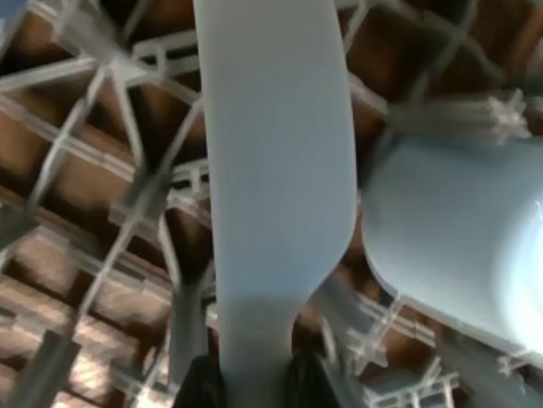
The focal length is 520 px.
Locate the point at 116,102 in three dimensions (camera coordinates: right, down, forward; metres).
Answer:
(-0.060, -0.040, 0.203)

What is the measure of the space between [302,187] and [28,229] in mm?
145

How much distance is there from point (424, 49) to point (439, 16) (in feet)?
0.046

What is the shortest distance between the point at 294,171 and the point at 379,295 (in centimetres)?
16.3

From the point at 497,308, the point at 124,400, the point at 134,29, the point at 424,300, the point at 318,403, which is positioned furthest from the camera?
the point at 124,400

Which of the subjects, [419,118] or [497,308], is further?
[419,118]

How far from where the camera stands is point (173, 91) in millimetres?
203

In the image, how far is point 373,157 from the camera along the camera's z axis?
0.219 m

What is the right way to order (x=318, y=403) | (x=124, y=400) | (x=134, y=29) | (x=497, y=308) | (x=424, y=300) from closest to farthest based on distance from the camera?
1. (x=318, y=403)
2. (x=497, y=308)
3. (x=424, y=300)
4. (x=134, y=29)
5. (x=124, y=400)

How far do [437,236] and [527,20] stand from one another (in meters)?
0.131

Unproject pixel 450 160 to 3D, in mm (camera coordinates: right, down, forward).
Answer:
(59, -14, 173)

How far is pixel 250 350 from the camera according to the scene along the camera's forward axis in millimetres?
88

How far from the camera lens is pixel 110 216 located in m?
0.209

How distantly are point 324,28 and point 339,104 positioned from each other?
0.011 meters

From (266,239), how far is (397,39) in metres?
0.170

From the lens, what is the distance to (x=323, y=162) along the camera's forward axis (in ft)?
0.267

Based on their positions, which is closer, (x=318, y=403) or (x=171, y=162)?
(x=318, y=403)

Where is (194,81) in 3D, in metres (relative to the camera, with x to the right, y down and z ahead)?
(-0.030, -0.047, 0.202)

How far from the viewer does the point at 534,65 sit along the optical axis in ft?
0.735

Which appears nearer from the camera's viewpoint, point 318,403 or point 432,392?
point 318,403

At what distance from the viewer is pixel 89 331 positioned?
0.227 meters

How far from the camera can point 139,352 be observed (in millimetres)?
232

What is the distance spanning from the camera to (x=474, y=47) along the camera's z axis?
0.210m
